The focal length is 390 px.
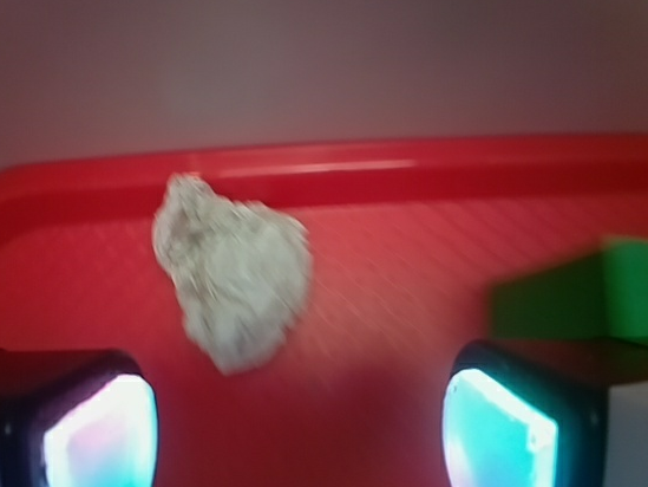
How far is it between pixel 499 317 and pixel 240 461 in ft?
0.36

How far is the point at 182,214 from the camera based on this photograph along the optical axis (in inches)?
5.71

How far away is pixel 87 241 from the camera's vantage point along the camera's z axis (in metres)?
0.15

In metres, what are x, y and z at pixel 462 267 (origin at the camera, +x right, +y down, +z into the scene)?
(0.055, 0.010, 0.160)

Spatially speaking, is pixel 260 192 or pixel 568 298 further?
pixel 260 192

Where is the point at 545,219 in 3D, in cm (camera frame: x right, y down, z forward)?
(9.3, -1.0, 16.7)

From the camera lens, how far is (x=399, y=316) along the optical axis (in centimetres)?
15.4

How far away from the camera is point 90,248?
15.0 centimetres

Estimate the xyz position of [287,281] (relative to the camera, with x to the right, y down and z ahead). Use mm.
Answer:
(-13, 14, 144)

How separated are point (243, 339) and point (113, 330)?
2.06 inches

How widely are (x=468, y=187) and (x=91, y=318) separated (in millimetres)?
161

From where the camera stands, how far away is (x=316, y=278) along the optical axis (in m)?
0.15

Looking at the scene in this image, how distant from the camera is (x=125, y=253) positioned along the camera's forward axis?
0.15 metres

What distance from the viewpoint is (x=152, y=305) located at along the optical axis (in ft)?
0.48

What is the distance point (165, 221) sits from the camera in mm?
145

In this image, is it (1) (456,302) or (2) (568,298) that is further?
(1) (456,302)

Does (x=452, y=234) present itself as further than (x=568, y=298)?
Yes

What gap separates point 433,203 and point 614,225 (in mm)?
81

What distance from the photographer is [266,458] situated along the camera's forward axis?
139mm

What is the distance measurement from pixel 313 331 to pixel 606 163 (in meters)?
0.14

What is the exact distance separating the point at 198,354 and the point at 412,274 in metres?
0.09
